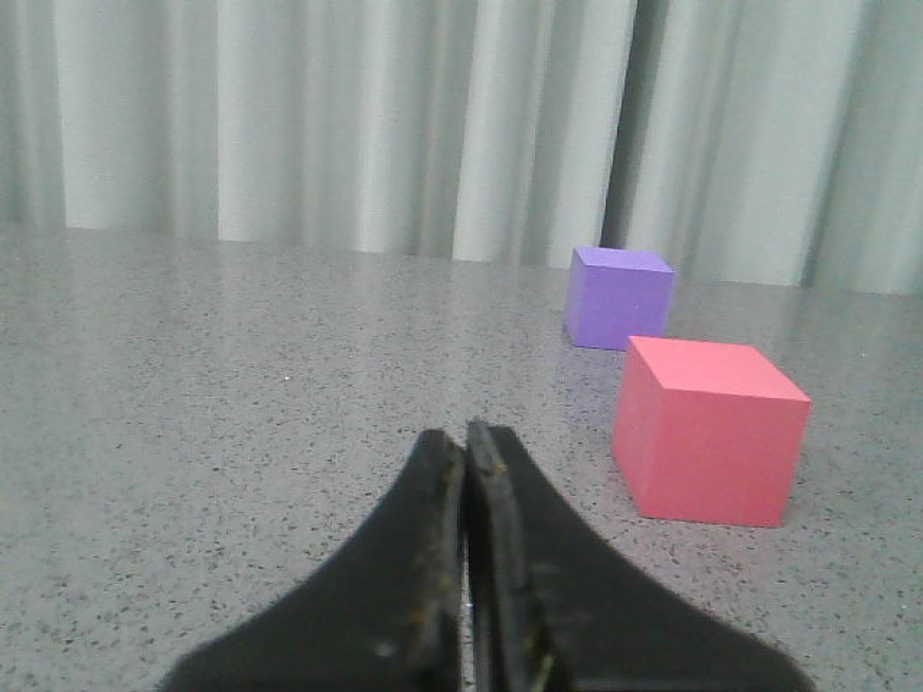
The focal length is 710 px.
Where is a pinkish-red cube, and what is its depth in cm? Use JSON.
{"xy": [710, 417], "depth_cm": 28.7}
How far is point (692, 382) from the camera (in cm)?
29.1
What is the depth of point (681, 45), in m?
0.652
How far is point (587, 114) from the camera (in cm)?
67.7
